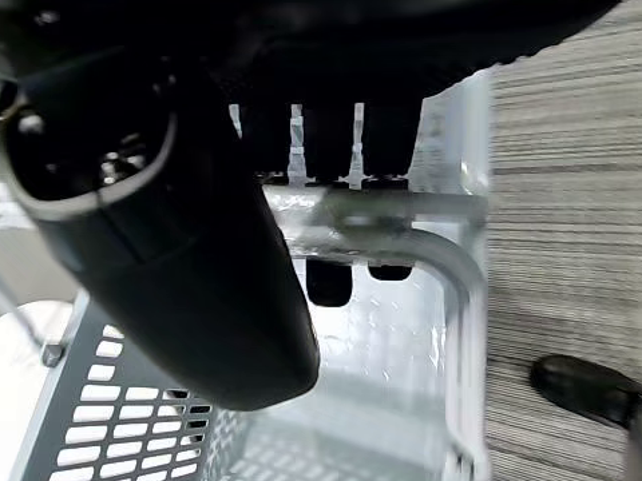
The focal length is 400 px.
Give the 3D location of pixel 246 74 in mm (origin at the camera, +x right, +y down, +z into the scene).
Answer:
(-12, -26, 62)

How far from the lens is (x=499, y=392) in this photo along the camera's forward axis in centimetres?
60.9

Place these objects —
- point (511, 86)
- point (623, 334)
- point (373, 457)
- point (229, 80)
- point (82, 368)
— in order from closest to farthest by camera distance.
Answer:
point (229, 80)
point (82, 368)
point (373, 457)
point (623, 334)
point (511, 86)

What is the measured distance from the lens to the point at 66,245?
0.159ft

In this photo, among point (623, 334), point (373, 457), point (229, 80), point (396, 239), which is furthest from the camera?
point (623, 334)

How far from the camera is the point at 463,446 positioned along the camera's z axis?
146 millimetres

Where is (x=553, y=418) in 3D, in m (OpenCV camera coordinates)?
(0.312, 0.241, 0.574)

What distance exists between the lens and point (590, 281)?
571 mm

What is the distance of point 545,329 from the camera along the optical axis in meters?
0.59

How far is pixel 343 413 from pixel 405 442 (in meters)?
0.06

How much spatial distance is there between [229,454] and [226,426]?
0.083ft

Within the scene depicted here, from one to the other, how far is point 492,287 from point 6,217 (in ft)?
2.00

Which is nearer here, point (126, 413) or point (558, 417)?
point (126, 413)

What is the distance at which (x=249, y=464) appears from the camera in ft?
1.26

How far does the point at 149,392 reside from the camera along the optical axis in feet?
0.99

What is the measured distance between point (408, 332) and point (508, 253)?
31.2 cm

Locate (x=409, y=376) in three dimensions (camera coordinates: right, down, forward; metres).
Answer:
(0.080, 0.124, 0.378)

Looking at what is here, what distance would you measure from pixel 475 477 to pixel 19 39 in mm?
179

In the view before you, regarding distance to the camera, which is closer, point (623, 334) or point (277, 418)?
point (277, 418)

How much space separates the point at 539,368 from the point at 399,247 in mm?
568

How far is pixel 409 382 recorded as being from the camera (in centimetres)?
37.7

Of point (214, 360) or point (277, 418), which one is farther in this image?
point (277, 418)

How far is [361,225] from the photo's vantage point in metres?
0.11
